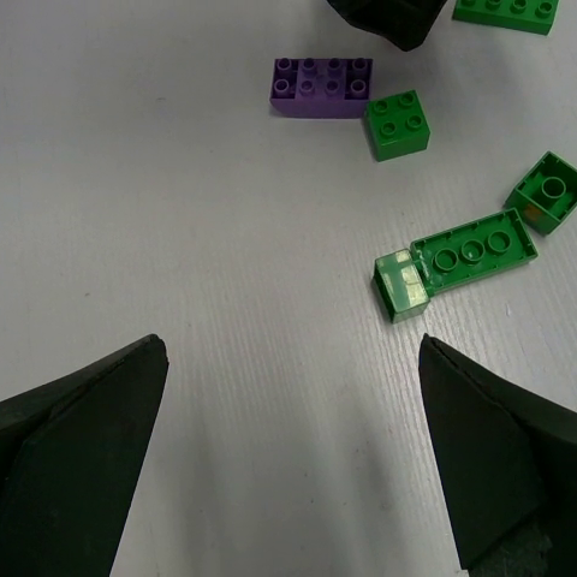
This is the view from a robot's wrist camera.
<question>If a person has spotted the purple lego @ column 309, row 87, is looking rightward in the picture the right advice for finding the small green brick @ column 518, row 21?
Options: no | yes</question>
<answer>yes</answer>
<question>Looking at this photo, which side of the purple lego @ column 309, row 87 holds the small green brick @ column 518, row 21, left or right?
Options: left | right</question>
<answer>right</answer>
